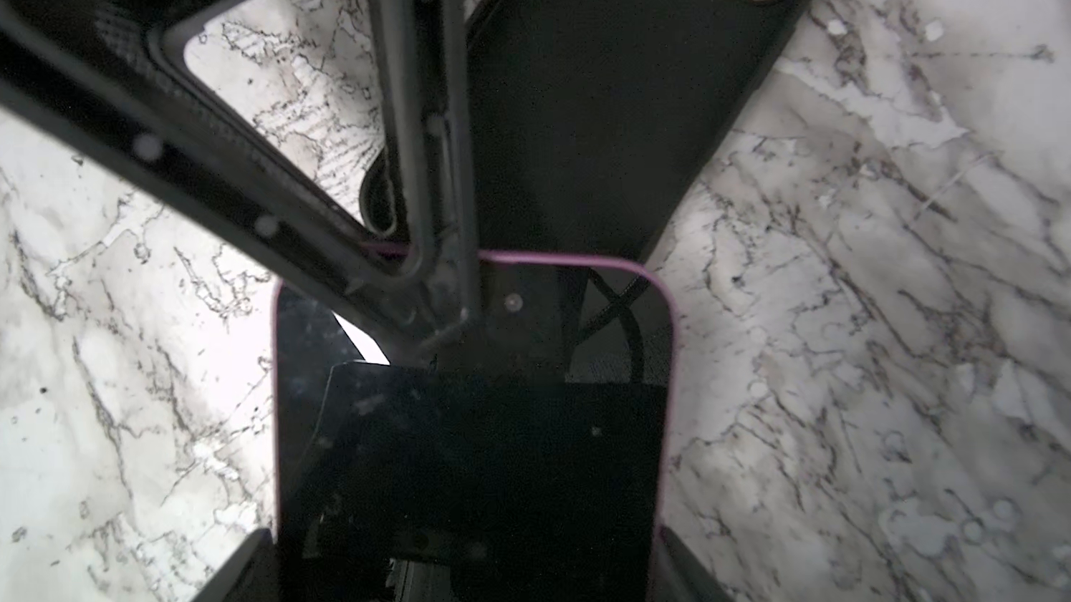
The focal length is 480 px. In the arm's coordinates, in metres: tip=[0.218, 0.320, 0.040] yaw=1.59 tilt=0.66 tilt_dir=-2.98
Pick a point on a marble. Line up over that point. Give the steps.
Marble: pixel (911, 259)
Spot straight below the gripper: (459, 558)
Offset right in the picture ≈ 0.110 m
Offset up in the picture ≈ 0.059 m
Picture right, in the arm's axes = (cos(yaw), sin(yaw)) = (cos(1.59), sin(1.59)) = (-0.019, 1.000)
Picture up, in the arm's axes = (-sin(yaw), cos(yaw)) = (-1.000, -0.019)
Move = offset right × picture right + offset up × picture up = 0.110 × (-0.019, 1.000) + 0.059 × (-1.000, -0.019) = (-0.061, 0.109) m
Target = tip + move = (0.218, 0.320) + (-0.061, 0.109) = (0.157, 0.429) m
Length of the move = √((-0.061)² + 0.109²) = 0.125 m
Lined up to begin with (within 0.02 m)? 0.125 ≥ 0.02, so no
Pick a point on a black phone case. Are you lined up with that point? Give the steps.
Black phone case: pixel (625, 54)
Spot straight below the gripper: (459, 558)
Offset right in the picture ≈ 0.044 m
Offset up in the picture ≈ 0.115 m
Picture right, in the arm's axes = (cos(yaw), sin(yaw)) = (cos(1.59), sin(1.59)) = (-0.019, 1.000)
Picture up, in the arm's axes = (-sin(yaw), cos(yaw)) = (-1.000, -0.019)
Move = offset right × picture right + offset up × picture up = 0.044 × (-0.019, 1.000) + 0.115 × (-1.000, -0.019) = (-0.116, 0.042) m
Target = tip + move = (0.218, 0.320) + (-0.116, 0.042) = (0.102, 0.362) m
Length of the move = √((-0.116)² + 0.042²) = 0.123 m
Lined up (within 0.02 m)? 0.123 ≥ 0.02, so no
